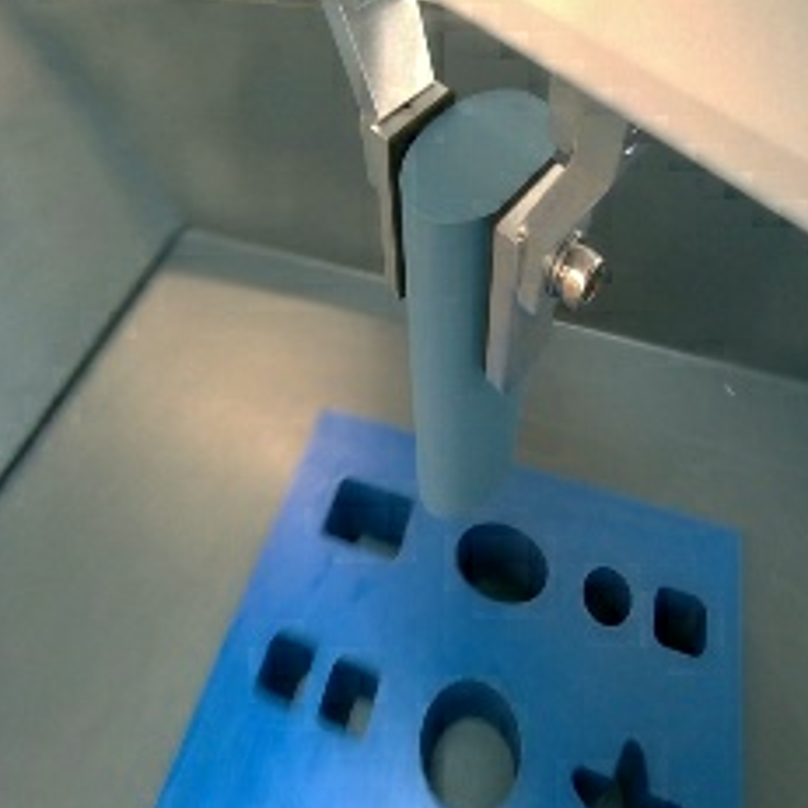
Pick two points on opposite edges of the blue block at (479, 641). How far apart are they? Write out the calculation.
Actual size ~ 23.6 cm
Edge pixels: (225, 641), (739, 641)
Size in pixels = 739 - 225 = 514 px
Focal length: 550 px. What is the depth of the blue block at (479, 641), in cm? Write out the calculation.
Distance from the camera = focal length * actual size / size in pixels = 550 * 23.6 / 514 = 25.3 cm
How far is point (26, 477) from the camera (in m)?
0.372
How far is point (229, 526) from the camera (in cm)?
34.4
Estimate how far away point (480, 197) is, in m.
0.114
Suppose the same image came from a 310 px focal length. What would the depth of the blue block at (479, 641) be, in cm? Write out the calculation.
Distance from the camera = focal length * actual size / size in pixels = 310 * 23.6 / 514 = 14.2 cm
